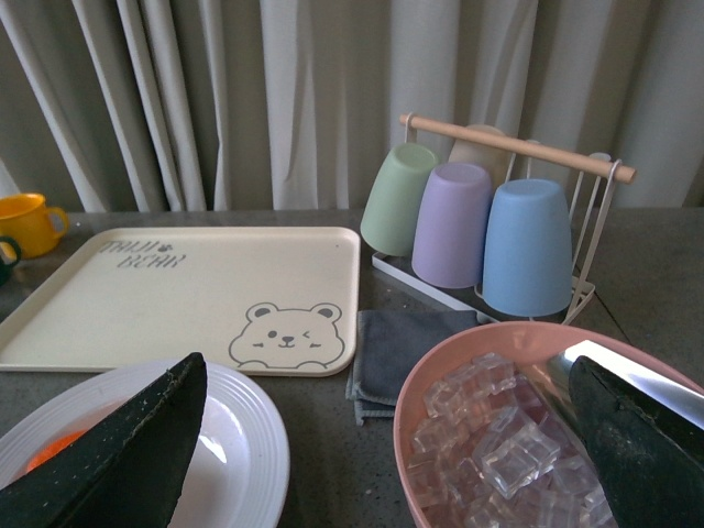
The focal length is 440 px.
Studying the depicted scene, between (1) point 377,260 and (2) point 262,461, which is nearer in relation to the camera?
(2) point 262,461

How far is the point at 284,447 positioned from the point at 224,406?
0.07 m

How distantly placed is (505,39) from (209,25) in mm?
365

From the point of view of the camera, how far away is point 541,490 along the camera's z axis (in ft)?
0.83

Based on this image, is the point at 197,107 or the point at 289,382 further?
the point at 197,107

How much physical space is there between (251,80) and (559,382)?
0.53 metres

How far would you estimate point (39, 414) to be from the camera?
33.3cm

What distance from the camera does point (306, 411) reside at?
0.37 meters

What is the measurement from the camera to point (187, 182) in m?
0.67

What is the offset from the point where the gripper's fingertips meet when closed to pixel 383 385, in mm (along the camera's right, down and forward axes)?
(19, 78, 279)

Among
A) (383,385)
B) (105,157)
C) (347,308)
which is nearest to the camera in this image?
(383,385)

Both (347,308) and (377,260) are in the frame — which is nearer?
(347,308)

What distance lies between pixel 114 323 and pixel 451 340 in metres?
0.37

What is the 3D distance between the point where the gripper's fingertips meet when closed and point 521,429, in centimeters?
22.3

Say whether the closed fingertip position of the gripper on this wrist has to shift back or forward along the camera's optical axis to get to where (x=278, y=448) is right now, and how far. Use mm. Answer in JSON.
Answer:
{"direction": "forward", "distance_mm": 204}

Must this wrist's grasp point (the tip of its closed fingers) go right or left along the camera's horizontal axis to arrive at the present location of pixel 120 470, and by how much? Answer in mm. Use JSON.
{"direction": "left", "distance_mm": 44}

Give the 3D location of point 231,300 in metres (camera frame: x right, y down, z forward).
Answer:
(-0.138, 0.036, 0.502)

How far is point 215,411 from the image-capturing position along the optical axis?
343 millimetres

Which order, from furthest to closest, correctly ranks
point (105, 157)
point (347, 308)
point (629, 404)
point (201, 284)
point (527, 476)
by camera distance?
1. point (105, 157)
2. point (201, 284)
3. point (347, 308)
4. point (527, 476)
5. point (629, 404)

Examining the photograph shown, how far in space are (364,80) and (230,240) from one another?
289 millimetres

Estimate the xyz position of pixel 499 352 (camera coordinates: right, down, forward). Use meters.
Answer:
(0.107, 0.061, 0.318)

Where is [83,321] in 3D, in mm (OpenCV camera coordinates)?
(-296, 58, 478)

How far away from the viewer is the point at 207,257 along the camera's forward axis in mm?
578

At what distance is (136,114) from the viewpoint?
2.033ft

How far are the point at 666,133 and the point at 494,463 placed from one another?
595 mm

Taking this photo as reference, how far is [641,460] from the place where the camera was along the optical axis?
0.256 ft

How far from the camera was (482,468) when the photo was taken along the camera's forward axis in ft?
0.86
